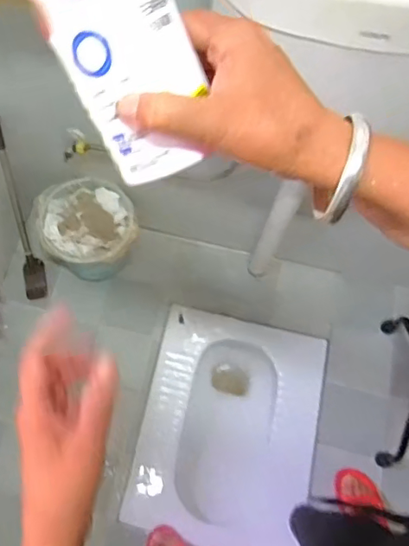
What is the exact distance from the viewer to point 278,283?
1.519 m

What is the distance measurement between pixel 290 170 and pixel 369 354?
1.274 m

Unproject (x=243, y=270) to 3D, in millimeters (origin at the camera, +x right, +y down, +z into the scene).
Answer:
(103, -10, 1535)

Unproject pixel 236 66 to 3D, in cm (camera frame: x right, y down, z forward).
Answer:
(1.5, -10.9, 27.3)

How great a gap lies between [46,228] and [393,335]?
0.949 meters

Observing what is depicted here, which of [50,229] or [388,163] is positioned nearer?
[388,163]

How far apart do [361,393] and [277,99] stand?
129.5 centimetres

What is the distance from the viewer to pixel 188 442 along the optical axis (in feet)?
4.582

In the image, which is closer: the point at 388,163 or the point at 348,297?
the point at 388,163

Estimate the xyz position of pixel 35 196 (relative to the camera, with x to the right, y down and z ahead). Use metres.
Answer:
(-0.437, -0.196, 1.267)

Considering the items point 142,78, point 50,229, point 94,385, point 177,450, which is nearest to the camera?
point 142,78

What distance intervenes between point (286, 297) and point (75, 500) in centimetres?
124.1

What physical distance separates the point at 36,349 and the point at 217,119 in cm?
20.3

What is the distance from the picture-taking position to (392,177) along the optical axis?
0.285 meters

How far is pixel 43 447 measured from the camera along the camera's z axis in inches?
12.68

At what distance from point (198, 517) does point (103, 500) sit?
24.6 centimetres

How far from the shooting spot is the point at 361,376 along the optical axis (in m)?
1.458

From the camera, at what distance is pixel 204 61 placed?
0.298 meters

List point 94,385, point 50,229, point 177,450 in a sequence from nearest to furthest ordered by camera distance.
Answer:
point 94,385
point 50,229
point 177,450

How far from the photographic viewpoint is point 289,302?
1520mm

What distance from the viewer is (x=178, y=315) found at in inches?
57.42

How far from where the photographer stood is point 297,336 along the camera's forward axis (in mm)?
1496

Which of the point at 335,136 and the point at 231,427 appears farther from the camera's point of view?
the point at 231,427
